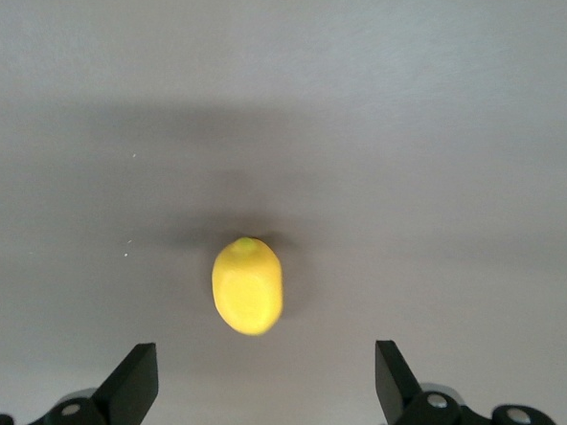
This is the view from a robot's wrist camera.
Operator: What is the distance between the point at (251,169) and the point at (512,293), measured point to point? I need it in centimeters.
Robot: 27.4 centimeters.
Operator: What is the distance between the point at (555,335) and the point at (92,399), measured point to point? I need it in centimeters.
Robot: 41.8 centimeters.
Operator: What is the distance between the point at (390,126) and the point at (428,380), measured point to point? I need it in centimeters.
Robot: 26.8 centimeters.
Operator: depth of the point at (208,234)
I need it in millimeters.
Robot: 346 millimeters.
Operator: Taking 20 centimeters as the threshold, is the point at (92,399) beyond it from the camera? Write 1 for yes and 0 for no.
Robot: 0
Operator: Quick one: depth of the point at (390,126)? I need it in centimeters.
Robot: 30.6 centimeters.
